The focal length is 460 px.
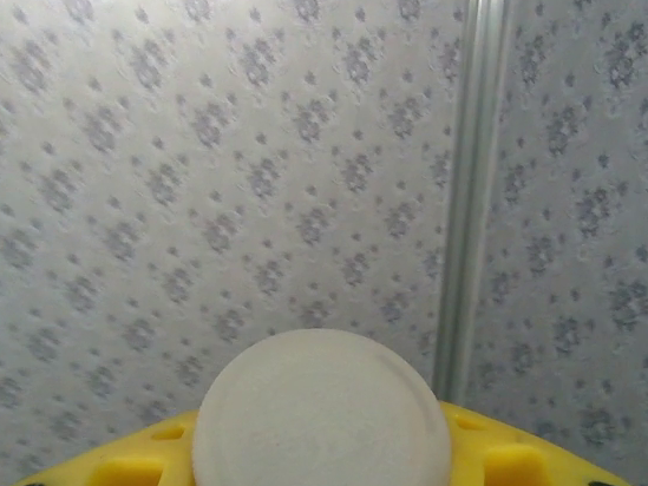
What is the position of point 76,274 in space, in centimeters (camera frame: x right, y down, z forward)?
(-29.9, 3.8, 54.3)

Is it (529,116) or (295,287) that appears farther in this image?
(295,287)

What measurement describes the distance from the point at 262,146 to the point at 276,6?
14.8 cm

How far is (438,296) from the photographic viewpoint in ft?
2.168

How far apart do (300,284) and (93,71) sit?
342mm

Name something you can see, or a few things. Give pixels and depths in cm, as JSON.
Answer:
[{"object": "whitish bottle", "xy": [320, 440], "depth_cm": 6.3}]

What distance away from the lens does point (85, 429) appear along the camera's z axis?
614 mm

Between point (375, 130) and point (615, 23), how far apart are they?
253mm

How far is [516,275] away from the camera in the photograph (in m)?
0.534

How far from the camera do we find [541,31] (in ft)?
1.517

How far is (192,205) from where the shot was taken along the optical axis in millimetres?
546

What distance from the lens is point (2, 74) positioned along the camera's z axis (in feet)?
1.516

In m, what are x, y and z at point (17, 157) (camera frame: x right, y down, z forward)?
(-0.333, -0.093, 0.489)

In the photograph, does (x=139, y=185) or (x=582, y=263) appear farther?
(x=139, y=185)

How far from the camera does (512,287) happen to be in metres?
0.540

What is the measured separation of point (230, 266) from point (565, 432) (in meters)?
0.417

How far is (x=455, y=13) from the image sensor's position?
1.756 ft
